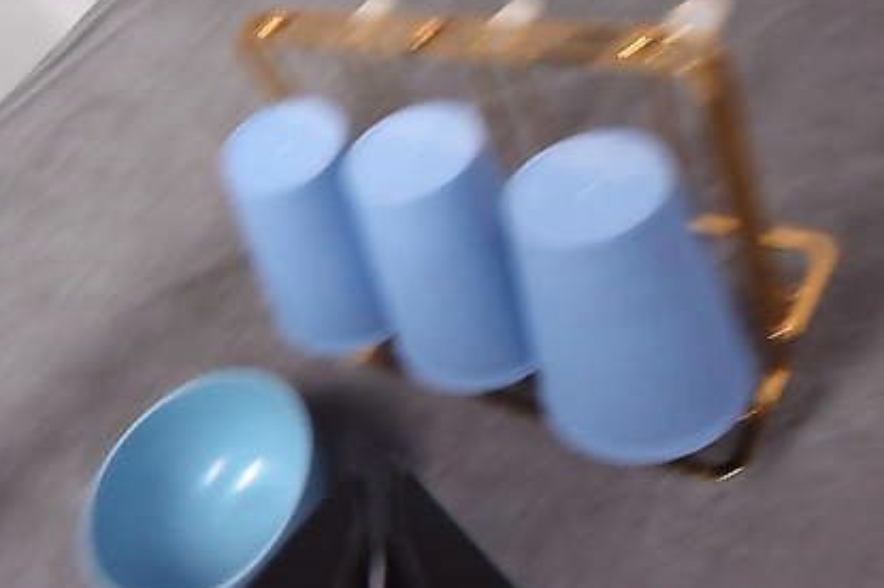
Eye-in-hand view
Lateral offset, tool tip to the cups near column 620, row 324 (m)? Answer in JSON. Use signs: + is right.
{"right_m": 0.083}
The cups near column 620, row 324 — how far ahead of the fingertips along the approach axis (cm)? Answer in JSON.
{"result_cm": 19.1}
